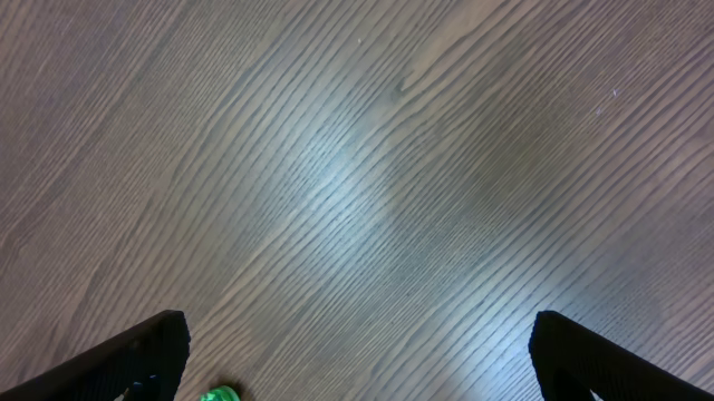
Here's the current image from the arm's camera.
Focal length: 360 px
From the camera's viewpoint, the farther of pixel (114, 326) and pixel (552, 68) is pixel (114, 326).
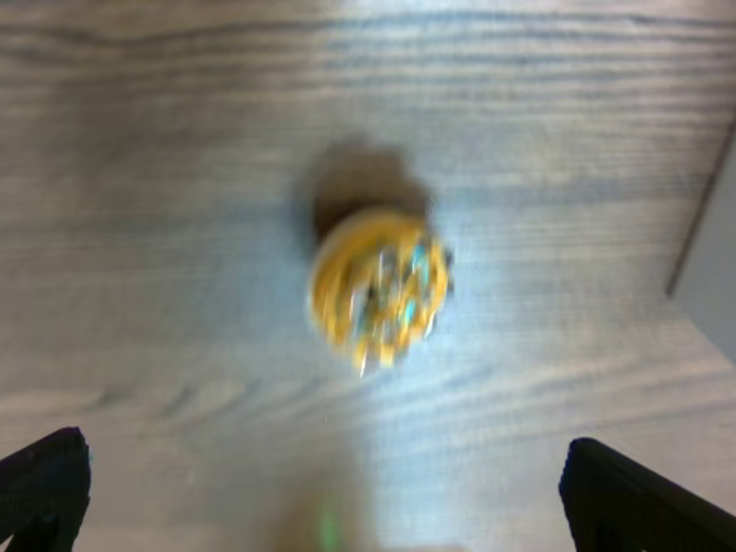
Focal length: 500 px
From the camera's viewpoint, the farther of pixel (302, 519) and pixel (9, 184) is pixel (302, 519).
